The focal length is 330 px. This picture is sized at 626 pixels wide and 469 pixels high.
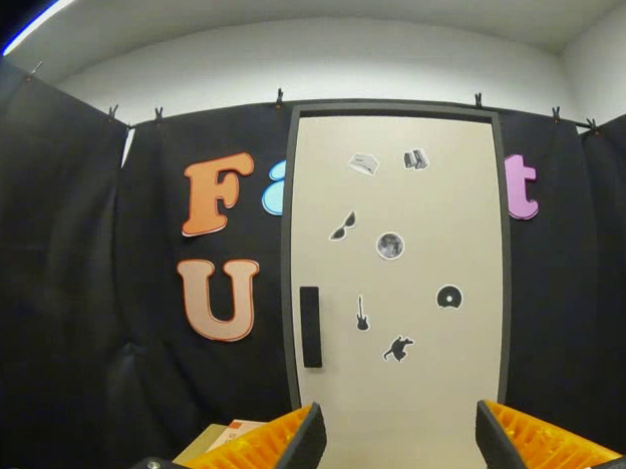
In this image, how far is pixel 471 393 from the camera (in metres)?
0.447

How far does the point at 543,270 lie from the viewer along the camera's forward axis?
1035 millimetres

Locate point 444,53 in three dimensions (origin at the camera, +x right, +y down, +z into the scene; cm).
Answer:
(59.1, -111.5, 137.5)

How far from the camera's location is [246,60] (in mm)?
1507

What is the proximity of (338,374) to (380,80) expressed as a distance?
142.2 centimetres

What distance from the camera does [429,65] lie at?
4.477 ft

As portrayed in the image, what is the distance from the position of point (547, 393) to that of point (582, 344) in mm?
284

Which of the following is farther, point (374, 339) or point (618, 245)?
point (618, 245)

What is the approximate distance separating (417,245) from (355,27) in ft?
5.449

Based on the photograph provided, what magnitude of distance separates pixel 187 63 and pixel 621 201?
90.94 inches

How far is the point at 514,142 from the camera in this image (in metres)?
1.155

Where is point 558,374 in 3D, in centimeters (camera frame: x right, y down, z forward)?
(95.3, 63.7, 92.6)

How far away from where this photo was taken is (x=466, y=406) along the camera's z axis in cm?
44.2

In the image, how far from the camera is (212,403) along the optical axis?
107.9 centimetres

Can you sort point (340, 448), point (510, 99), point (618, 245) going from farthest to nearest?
point (510, 99)
point (618, 245)
point (340, 448)

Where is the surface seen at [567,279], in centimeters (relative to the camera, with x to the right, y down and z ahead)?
(99.3, 18.1, 100.6)

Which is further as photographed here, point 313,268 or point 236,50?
point 236,50

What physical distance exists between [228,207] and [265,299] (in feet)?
1.338

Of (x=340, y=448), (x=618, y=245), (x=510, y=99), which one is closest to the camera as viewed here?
(x=340, y=448)

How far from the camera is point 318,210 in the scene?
1.787 ft

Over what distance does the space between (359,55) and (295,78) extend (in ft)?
1.138

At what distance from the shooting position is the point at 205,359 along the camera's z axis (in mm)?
1124

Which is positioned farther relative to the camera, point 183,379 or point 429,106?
point 183,379
